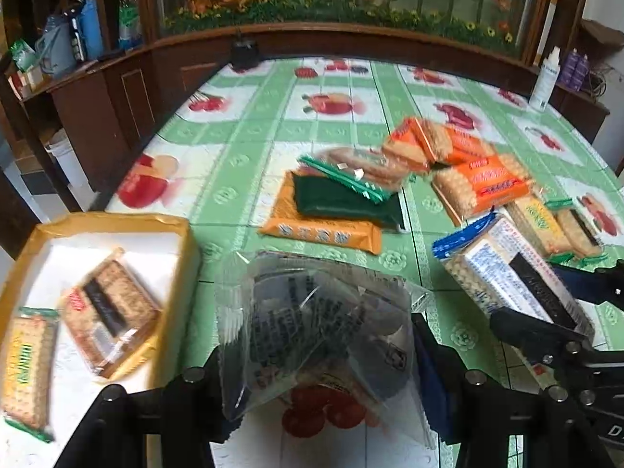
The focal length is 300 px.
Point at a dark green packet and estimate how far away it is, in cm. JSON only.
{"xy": [319, 197], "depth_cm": 22.1}
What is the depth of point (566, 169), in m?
0.37
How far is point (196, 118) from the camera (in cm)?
36.6
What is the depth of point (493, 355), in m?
0.18
